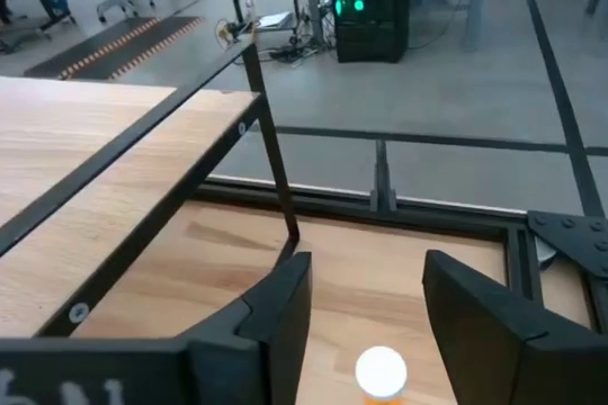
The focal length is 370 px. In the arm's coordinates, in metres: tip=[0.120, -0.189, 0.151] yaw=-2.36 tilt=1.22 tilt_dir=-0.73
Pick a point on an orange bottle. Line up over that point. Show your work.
Orange bottle: pixel (380, 375)
Spot straight below the gripper: (372, 294)
Gap right in the image ≈ -0.001 m
Gap up in the image ≈ 0.013 m (as if seen from straight overhead; perspective puts the point's pixel below the landing spot)
Image right, in the arm's axes = (cos(yaw), sin(yaw)) = (cos(-2.36), sin(-2.36)) = (-0.710, -0.704)
Image up, in the arm's axes = (-sin(yaw), cos(yaw)) = (0.704, -0.710)
Move = gap right · image right + gap up · image up = -0.001 · (-0.710, -0.704) + 0.013 · (0.704, -0.710) = (0.010, -0.009) m
Goal = tip + move = (0.120, -0.189) + (0.010, -0.009) = (0.130, -0.198) m
Length of the move = √(0.010² + (-0.009)²) = 0.013 m
Already lined up (within 0.02 m)? 0.013 < 0.02, so yes
